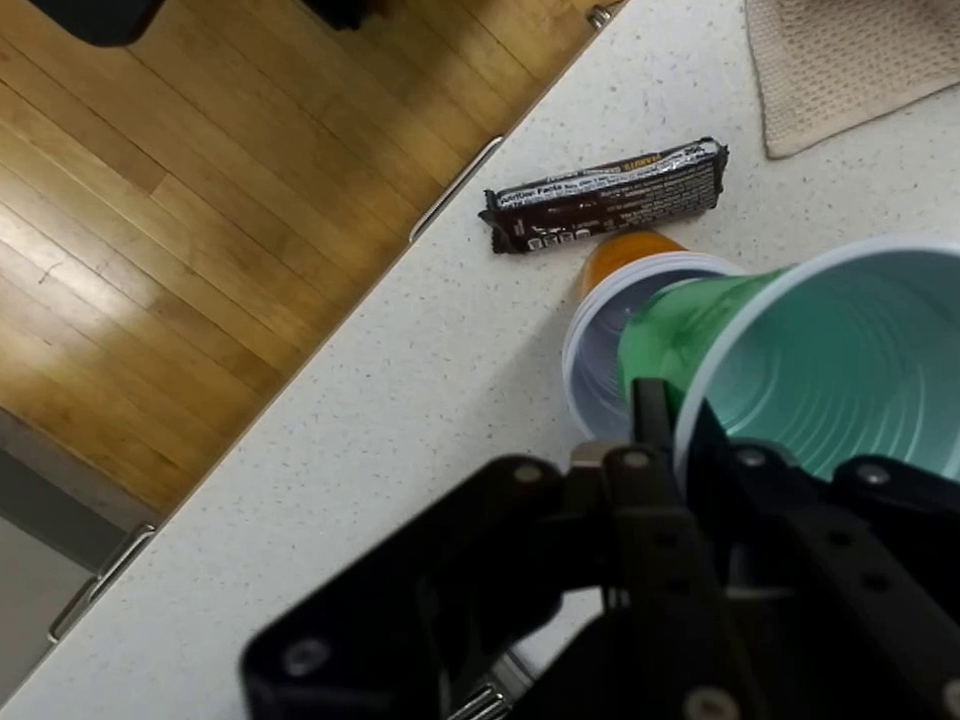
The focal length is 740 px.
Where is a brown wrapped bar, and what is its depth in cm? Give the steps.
Location: (606, 199)
Edge pixels: (490, 227), (724, 171)
Span in the image = sqrt((724 - 490)^2 + (227 - 171)^2) = 241 px
Actual span: about 12.2 cm
Distance from the camera = focal length * actual span / span in the image = 740 * 12.2 / 241 = 37.5 cm
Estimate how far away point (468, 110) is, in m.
1.138
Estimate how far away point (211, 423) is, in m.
1.350
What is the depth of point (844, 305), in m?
0.228
